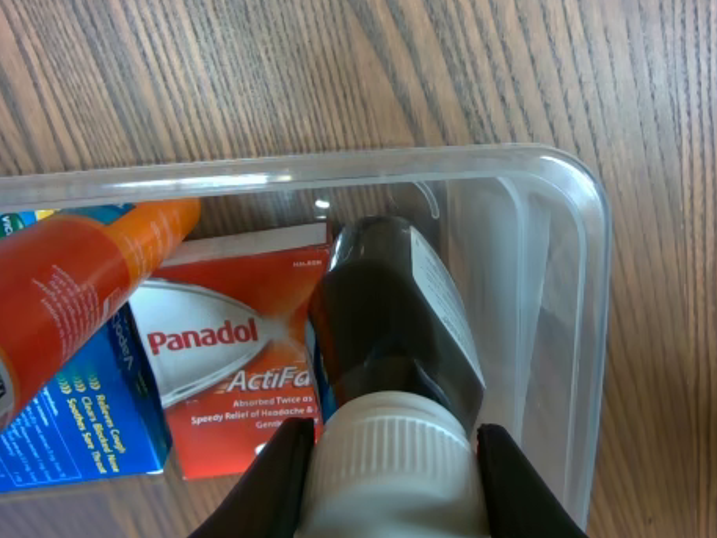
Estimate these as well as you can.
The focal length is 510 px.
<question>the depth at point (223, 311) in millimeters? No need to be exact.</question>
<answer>178 millimetres.</answer>
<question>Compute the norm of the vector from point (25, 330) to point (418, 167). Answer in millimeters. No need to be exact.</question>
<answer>141 millimetres.</answer>
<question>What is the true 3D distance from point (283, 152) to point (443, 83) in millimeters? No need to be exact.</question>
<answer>66 millimetres.</answer>
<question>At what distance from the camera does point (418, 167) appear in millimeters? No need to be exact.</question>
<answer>196 millimetres.</answer>
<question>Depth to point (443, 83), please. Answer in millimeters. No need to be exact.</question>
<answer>190 millimetres.</answer>
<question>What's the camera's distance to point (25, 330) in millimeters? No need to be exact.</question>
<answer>92 millimetres.</answer>
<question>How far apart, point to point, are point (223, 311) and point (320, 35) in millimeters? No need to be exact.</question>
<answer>104 millimetres.</answer>
